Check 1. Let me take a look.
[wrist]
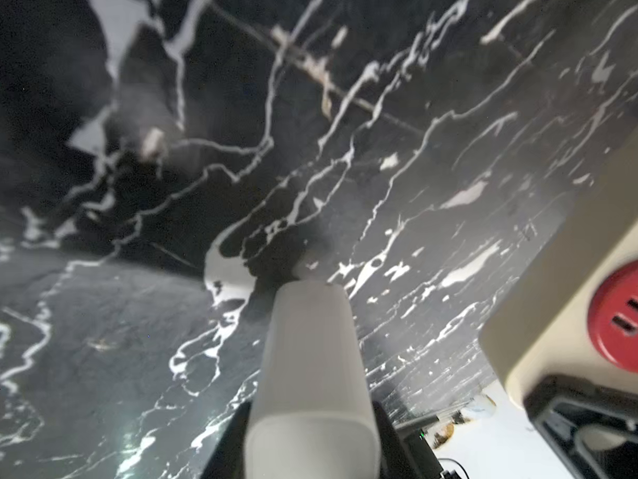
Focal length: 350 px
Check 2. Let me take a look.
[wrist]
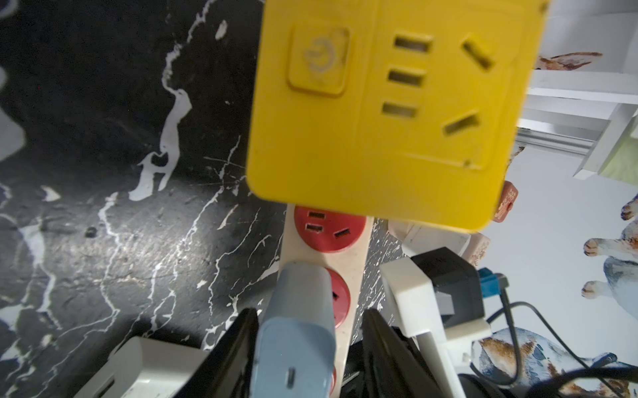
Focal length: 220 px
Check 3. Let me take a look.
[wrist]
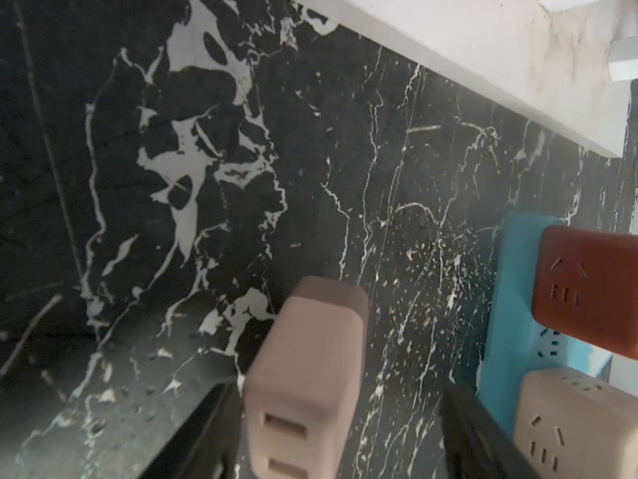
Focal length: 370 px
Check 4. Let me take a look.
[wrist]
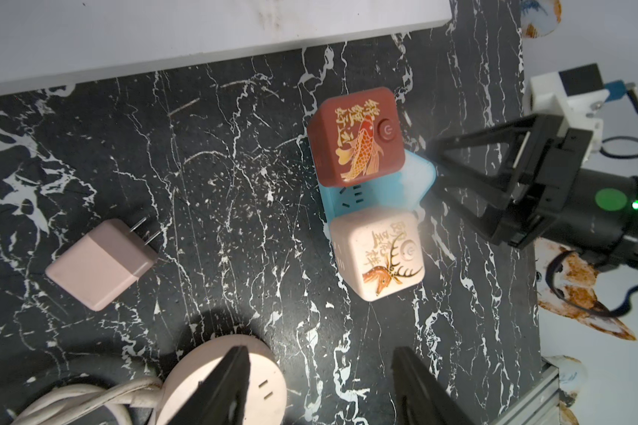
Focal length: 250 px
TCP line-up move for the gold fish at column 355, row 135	right: 2 cm; up: 6 cm
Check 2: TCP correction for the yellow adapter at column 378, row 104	right: 2 cm; up: 8 cm
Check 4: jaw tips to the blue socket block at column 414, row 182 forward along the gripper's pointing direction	16 cm
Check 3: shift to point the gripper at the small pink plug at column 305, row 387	left: 1 cm; up: 1 cm
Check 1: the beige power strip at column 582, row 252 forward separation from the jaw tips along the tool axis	3 cm
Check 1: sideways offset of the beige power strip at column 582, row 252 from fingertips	right: 9 cm
